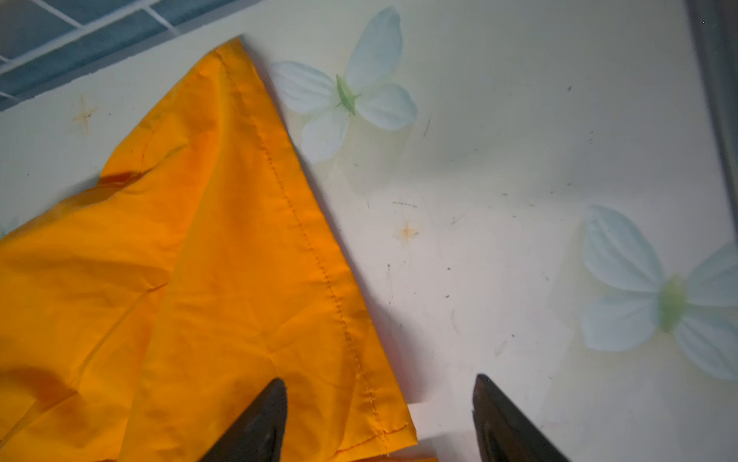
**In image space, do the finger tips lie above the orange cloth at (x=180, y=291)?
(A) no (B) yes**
A

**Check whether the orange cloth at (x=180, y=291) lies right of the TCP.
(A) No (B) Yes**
A

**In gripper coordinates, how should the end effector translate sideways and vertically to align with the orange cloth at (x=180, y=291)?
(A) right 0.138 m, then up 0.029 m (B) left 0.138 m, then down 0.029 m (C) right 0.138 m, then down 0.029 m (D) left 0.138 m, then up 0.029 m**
B

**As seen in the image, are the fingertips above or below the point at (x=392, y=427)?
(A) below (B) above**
B

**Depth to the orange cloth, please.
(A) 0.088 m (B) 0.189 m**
B

